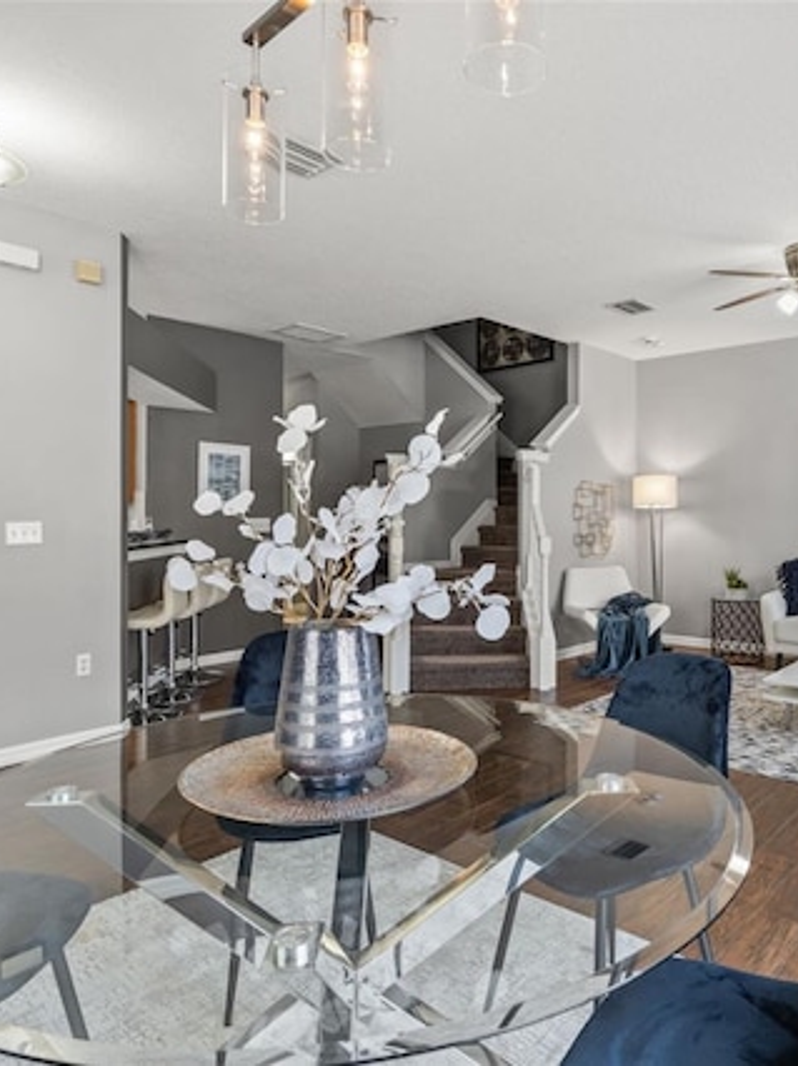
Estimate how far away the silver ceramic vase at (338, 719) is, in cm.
135.3
